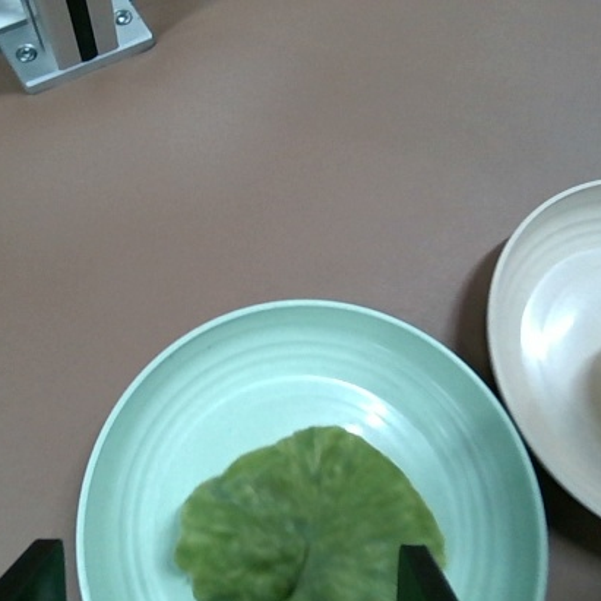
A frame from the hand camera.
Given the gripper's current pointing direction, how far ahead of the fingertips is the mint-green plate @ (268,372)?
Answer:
11.4 centimetres
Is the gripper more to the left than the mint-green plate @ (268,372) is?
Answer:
yep
